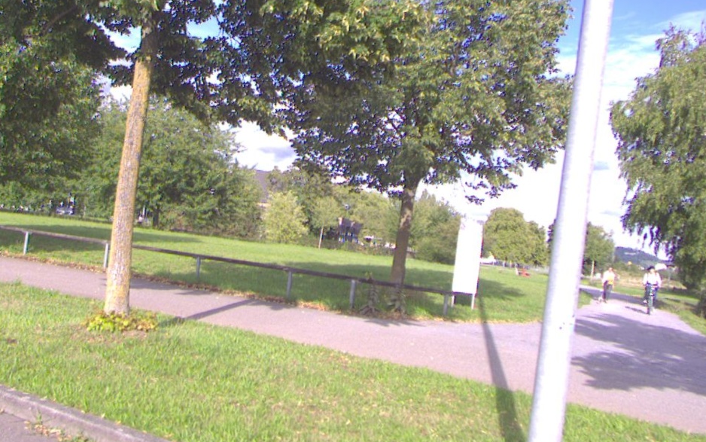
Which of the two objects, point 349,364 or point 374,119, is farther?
point 374,119

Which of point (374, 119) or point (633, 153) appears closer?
point (374, 119)

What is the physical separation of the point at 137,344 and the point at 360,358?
2842 millimetres

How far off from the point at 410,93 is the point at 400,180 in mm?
1610

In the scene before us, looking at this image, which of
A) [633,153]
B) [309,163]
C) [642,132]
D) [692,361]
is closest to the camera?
[692,361]

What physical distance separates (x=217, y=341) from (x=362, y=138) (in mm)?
7001

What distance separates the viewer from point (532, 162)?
16.7 metres

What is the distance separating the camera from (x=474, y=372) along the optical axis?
9468 millimetres

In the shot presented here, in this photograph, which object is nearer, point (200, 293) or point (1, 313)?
point (1, 313)

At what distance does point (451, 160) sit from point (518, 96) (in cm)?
189

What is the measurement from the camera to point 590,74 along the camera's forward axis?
4697 mm

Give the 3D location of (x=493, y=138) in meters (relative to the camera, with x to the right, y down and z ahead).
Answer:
(2.53, -1.46, 14.13)

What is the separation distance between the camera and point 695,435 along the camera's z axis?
7505 millimetres

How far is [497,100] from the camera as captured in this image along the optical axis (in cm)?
1374

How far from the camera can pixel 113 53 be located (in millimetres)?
9151

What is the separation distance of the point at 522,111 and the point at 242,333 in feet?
25.5

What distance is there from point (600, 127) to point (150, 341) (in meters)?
5.04

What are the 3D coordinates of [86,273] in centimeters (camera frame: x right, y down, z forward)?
(-566, 106, 1515)

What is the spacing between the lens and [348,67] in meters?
8.50

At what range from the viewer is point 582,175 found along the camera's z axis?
468cm

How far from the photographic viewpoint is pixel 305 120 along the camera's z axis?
9435 mm

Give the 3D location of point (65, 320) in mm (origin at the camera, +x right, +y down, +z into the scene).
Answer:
(-3411, 1135, 8437)

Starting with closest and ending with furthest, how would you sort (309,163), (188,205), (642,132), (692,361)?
(692,361), (309,163), (642,132), (188,205)
